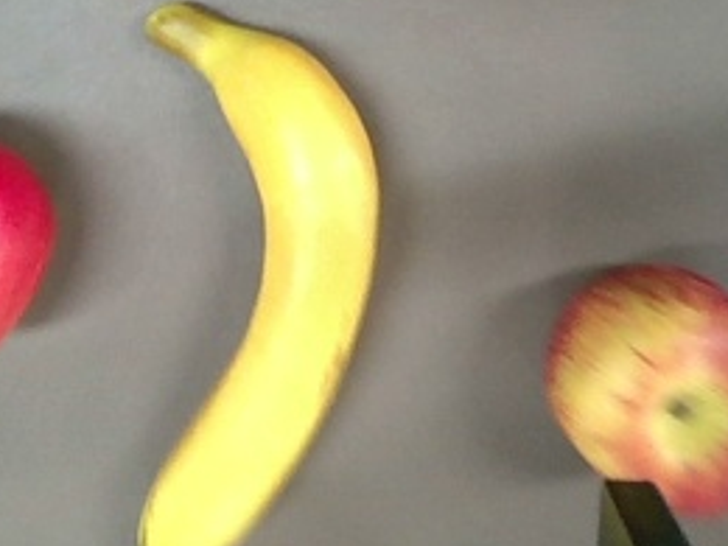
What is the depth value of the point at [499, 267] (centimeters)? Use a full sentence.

Measured from the camera, the point at [499, 267] is 37.9 cm away.

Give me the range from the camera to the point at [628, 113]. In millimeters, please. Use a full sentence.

The z-distance from the camera to the point at [628, 113] is 364 mm.

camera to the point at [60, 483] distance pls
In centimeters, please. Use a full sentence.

Looking through the camera, the point at [60, 483] is about 40.3 cm away.

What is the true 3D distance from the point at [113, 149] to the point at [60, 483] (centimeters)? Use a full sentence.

A straight line from the point at [113, 149] to the point at [60, 483] would be 12.4 cm long.

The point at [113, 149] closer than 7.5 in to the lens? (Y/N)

N

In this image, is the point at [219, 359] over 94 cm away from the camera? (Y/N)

N

